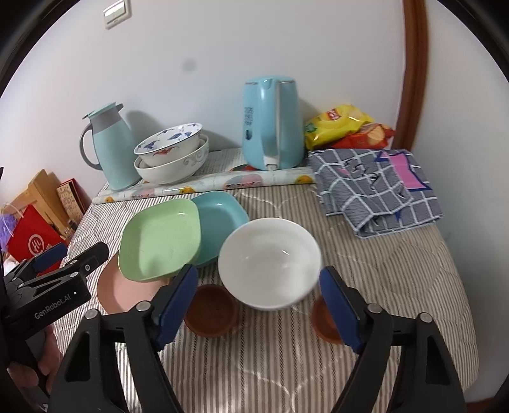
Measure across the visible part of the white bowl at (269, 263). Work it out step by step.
Real size ≈ 12.2 cm
Edges: (224, 286), (315, 240)
Apparent size = √((315 - 224)² + (286 - 240)²) = 102 px
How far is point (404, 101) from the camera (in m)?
0.39
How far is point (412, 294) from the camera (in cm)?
21.8
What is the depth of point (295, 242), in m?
0.26
